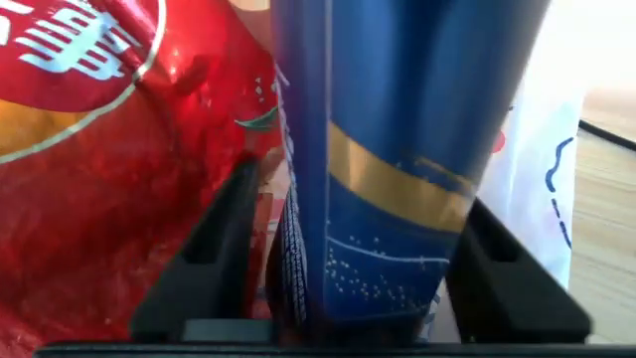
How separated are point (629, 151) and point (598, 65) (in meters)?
0.143

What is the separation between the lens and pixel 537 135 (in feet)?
0.711

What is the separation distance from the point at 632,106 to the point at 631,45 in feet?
0.368

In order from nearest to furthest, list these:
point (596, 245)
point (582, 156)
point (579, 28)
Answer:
1. point (596, 245)
2. point (582, 156)
3. point (579, 28)

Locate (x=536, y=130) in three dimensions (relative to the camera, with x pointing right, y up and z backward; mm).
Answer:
(150, 34, -220)

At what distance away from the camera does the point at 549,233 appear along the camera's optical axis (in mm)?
163

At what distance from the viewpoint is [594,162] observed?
20.4cm

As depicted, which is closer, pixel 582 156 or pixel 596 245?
pixel 596 245

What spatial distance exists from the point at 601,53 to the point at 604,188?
22.4 centimetres

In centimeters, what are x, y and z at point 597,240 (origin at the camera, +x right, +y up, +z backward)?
(14.0, -3.0, -16.0)

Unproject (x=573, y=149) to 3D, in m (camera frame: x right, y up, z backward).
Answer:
(0.169, 0.020, -0.211)

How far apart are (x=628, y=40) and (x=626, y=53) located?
1.2 cm

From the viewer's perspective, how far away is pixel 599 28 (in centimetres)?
31.6

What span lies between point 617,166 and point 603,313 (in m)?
0.116

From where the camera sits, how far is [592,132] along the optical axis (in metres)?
0.226

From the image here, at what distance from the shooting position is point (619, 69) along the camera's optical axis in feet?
0.983

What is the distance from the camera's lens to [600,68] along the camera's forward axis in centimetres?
30.0

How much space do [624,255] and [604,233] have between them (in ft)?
0.042

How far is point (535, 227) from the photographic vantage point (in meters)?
0.159

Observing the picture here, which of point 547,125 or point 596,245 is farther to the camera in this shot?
point 547,125

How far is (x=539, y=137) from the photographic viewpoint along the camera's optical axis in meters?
0.215

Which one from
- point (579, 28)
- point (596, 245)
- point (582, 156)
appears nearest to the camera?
point (596, 245)
